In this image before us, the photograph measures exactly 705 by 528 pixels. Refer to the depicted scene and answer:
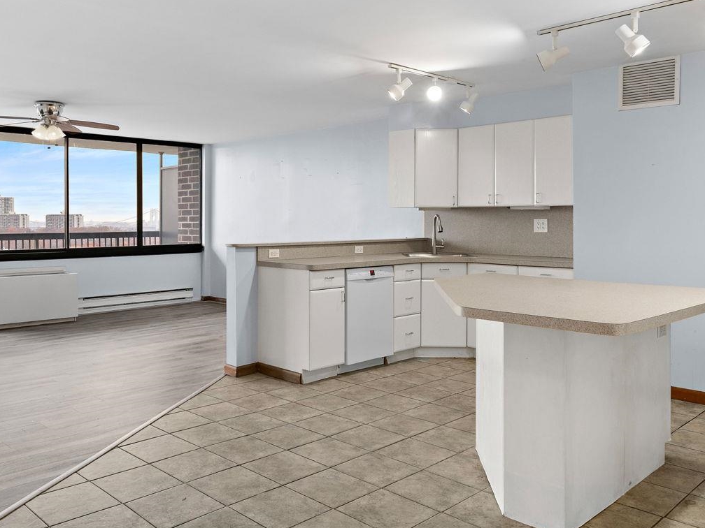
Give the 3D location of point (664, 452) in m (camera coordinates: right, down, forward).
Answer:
(1.55, 0.95, 3.53)

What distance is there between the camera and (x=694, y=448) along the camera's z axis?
12.3 ft

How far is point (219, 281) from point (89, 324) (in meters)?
2.37

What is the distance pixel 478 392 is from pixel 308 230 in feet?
16.9

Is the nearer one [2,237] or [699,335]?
[699,335]

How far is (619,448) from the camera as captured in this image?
3.01m

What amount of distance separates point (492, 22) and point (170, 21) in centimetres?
186

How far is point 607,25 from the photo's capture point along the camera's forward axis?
3858 millimetres

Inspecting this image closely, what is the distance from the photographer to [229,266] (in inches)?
196

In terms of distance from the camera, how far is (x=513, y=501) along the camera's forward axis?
2.75m

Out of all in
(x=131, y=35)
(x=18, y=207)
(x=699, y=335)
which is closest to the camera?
(x=131, y=35)

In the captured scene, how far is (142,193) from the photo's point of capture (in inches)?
351

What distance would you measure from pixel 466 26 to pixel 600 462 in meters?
2.45

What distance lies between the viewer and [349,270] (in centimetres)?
506

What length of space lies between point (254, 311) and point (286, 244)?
62cm

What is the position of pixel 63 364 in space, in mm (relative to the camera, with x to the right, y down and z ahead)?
(-2487, 853, 5317)

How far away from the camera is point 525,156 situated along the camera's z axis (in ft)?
18.5

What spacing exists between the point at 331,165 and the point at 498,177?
2.55 metres

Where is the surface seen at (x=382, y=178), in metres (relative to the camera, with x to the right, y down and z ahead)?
(0.29, -0.97, 7.18)

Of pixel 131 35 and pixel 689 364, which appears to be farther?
pixel 689 364

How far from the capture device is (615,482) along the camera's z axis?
3003 mm

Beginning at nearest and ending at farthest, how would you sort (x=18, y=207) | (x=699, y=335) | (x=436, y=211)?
(x=699, y=335) → (x=436, y=211) → (x=18, y=207)

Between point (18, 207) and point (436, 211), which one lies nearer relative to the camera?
point (436, 211)
